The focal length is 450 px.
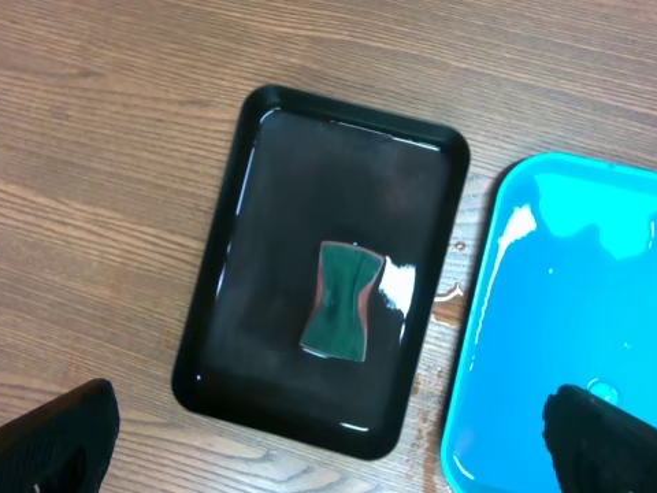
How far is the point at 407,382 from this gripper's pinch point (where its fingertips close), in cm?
30.6

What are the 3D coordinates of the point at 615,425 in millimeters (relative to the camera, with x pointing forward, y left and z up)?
(74, -49, -30)

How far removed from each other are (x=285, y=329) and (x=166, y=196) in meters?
0.160

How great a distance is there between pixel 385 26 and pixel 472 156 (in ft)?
0.460

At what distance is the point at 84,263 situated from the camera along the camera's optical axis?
0.404 meters

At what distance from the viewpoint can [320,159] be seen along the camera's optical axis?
15.35 inches

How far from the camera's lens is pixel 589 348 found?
374 millimetres

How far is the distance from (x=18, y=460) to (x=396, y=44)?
1.331ft

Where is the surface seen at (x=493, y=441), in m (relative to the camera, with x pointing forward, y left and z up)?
(0.377, -0.141, -0.167)

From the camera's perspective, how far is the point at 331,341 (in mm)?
362

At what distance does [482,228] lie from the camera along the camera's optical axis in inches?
15.19

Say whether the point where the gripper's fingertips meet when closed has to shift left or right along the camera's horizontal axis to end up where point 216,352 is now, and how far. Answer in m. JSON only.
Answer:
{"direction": "left", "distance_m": 0.098}

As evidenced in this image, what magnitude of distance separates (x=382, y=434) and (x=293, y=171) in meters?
0.241

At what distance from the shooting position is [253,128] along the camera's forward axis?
388mm

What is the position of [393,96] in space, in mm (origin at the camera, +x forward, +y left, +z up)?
(394, -58, 133)

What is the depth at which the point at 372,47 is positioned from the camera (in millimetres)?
396

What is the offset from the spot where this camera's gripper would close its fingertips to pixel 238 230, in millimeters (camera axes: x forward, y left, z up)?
(297, 79, 48)

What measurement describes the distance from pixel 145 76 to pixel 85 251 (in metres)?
0.169

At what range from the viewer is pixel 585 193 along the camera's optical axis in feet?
1.243

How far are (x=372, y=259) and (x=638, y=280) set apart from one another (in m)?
0.231

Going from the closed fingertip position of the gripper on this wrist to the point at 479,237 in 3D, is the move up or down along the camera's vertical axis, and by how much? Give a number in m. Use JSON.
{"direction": "up", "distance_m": 0.042}

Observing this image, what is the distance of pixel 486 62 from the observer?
390 mm
